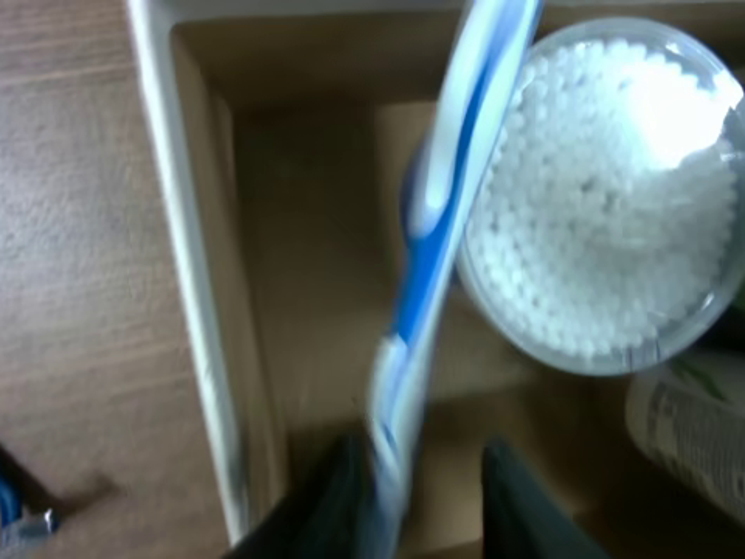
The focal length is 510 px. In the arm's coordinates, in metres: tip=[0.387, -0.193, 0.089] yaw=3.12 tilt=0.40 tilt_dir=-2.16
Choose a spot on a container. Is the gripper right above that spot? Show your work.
Container: at (291, 84)
Going straight down, the gripper lands at: (364, 340)
Offset right in the picture ≈ -0.024 m
Offset up in the picture ≈ 0.081 m
Picture right, in the arm's axes = (cos(yaw), sin(yaw)) = (cos(3.12), sin(3.12)) = (-1.000, 0.022)
Picture up, in the arm's axes = (-sin(yaw), cos(yaw)) = (-0.022, -1.000)
Move = offset right × picture right + offset up × picture up = -0.024 × (-1.000, 0.022) + 0.081 × (-0.022, -1.000) = (0.022, -0.082) m
Target = tip + move = (0.387, -0.193) + (0.022, -0.082) = (0.409, -0.275) m
Distance to move = √(0.022² + (-0.082)²) = 0.085 m
Lined up (within 0.02 m)? 0.085 ≥ 0.02, so no
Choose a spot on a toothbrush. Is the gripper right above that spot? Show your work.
Toothbrush: at (488, 84)
Going straight down, the gripper lands at: (364, 340)
Offset right in the picture ≈ 0.009 m
Offset up in the picture ≈ 0.066 m
Picture right, in the arm's axes = (cos(yaw), sin(yaw)) = (cos(3.12), sin(3.12)) = (-1.000, 0.022)
Picture up, in the arm's axes = (-sin(yaw), cos(yaw)) = (-0.022, -1.000)
Move = offset right × picture right + offset up × picture up = 0.009 × (-1.000, 0.022) + 0.066 × (-0.022, -1.000) = (-0.010, -0.066) m
Target = tip + move = (0.387, -0.193) + (-0.010, -0.066) = (0.377, -0.259) m
Distance to move = √((-0.010)² + (-0.066)²) = 0.067 m
Lined up (within 0.02 m)? 0.067 ≥ 0.02, so no
